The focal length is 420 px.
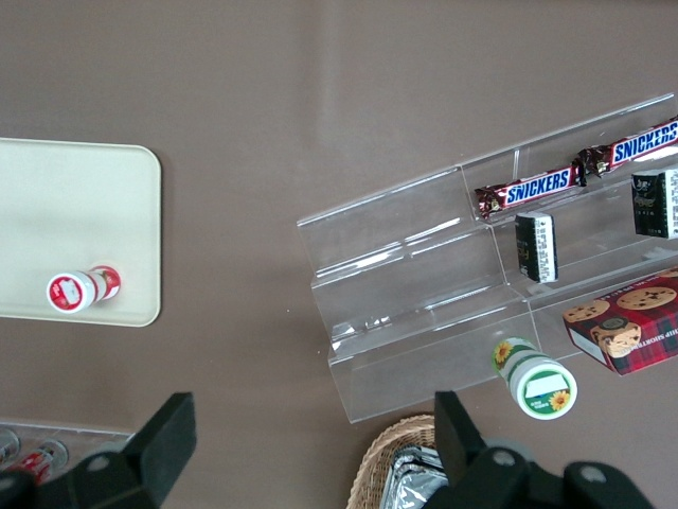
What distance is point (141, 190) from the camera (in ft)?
1.944

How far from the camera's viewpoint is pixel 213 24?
556mm

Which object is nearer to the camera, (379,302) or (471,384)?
(471,384)

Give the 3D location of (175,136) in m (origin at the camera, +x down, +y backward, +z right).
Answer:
(-0.158, -0.581, -0.234)

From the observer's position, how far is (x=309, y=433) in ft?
2.090

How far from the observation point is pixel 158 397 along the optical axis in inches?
25.26

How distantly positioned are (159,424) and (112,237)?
565mm

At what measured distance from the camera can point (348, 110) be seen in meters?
0.564

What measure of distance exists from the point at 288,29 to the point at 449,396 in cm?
54.7

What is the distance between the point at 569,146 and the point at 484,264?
0.189 meters

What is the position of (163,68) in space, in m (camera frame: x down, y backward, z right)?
(-0.246, -0.568, -0.244)

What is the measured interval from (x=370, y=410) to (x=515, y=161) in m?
0.374

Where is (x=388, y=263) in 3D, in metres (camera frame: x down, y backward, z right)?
(0.017, -0.585, 0.059)

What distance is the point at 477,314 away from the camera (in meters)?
0.504

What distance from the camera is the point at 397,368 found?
1.733 feet

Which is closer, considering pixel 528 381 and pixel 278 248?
pixel 528 381

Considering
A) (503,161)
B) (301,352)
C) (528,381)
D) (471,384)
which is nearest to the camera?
(528,381)

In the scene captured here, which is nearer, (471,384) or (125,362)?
(471,384)

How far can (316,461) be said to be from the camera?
0.643 metres

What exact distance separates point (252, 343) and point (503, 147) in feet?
1.465

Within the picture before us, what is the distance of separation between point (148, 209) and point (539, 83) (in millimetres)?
557

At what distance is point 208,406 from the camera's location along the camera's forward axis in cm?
63.8

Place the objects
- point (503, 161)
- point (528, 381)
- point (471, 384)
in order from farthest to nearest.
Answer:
point (503, 161) → point (471, 384) → point (528, 381)
